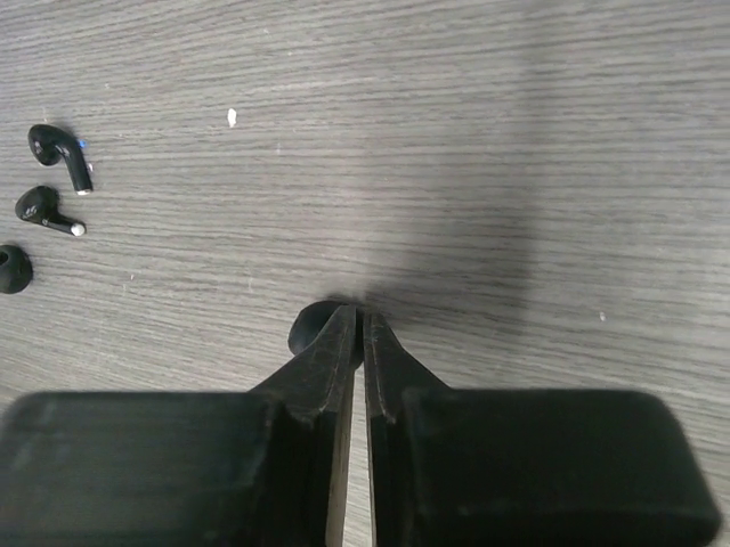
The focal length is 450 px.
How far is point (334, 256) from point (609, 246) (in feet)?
0.27

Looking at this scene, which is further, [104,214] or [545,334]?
[104,214]

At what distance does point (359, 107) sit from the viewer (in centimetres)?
13.4

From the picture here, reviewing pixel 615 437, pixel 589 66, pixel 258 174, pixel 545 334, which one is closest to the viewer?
pixel 615 437

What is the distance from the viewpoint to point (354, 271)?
0.15 meters

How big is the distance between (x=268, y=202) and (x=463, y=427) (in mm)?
136

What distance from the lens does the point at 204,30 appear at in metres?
0.15

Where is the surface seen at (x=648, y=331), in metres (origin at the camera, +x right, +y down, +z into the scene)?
(0.075, 0.016, 0.118)

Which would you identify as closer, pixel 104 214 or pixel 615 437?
pixel 615 437

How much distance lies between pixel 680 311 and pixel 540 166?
0.170ft

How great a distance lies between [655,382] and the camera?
121 mm

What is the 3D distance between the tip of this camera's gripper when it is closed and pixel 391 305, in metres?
0.01

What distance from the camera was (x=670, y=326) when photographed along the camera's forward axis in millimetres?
116

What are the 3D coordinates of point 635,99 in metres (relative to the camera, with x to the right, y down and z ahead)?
(0.064, -0.042, 0.106)

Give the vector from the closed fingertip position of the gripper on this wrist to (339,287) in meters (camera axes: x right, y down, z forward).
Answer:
(-0.007, -0.013, 0.005)

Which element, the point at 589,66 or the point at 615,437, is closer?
the point at 615,437

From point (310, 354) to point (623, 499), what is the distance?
79mm

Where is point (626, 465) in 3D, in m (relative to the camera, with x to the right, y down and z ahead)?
(0.018, 0.013, 0.031)

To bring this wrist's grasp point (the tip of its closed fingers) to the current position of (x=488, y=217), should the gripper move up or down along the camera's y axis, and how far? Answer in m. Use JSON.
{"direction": "up", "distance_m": 0.034}

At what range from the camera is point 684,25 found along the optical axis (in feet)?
0.32

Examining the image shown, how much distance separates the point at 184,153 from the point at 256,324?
70 millimetres

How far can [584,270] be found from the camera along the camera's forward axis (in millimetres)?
121

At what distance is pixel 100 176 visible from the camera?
0.616 feet

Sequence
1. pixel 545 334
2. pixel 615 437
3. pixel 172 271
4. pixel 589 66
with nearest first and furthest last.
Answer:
pixel 615 437 < pixel 589 66 < pixel 545 334 < pixel 172 271

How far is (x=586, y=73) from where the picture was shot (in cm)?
10.8

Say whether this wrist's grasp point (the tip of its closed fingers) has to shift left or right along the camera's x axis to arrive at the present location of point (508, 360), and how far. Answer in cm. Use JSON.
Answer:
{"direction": "right", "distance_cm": 4.6}

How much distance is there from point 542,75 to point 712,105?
38mm
